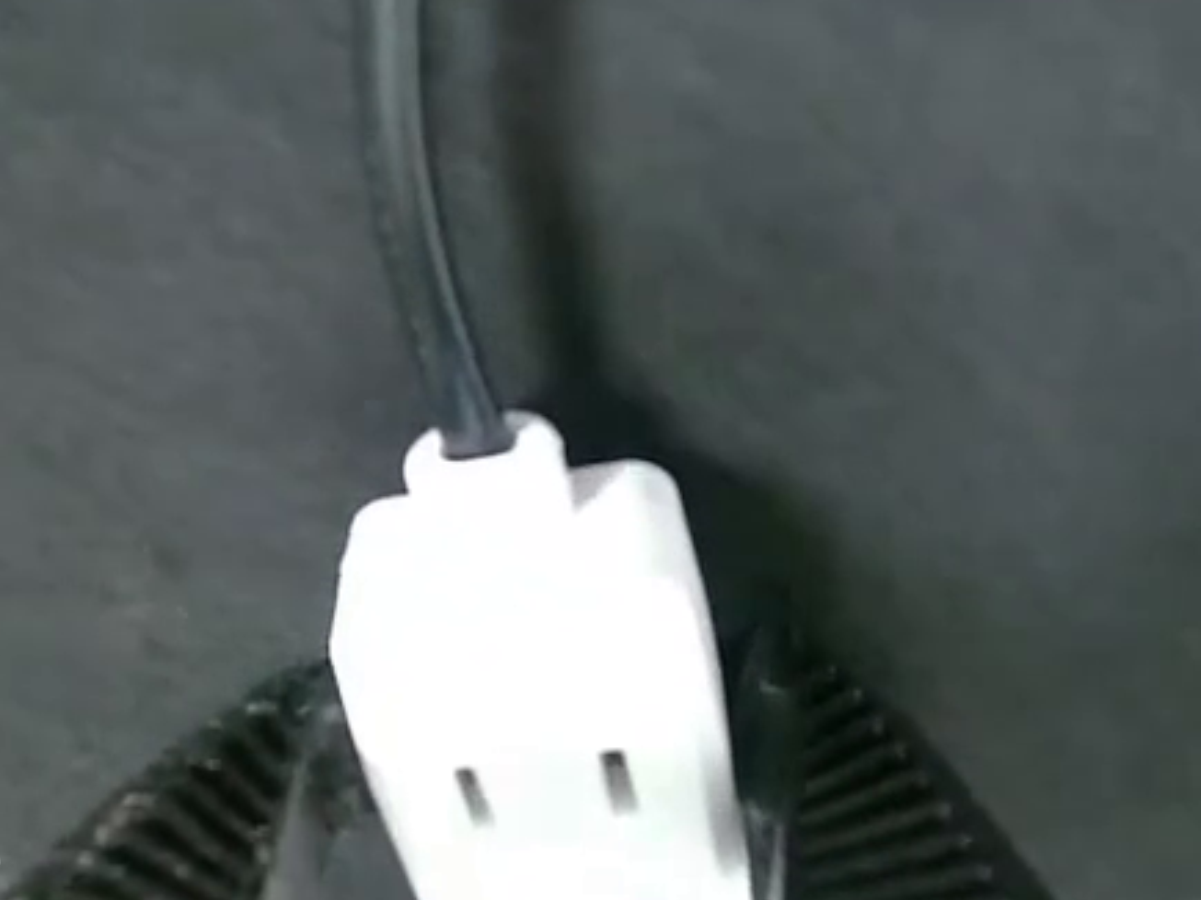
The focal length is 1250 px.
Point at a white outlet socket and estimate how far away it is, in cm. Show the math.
Pixel: (548, 724)
Endpoints: (351, 738), (719, 680)
Size in the image = sqrt((719 - 351)^2 + (738 - 680)^2) = 373 px
Actual size ≈ 3.3 cm
Depth = focal length * actual size / size in the image = 1250 * 3.3 / 373 = 11.1 cm
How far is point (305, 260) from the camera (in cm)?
11.7
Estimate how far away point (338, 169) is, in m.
0.112
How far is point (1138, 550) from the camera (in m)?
0.124
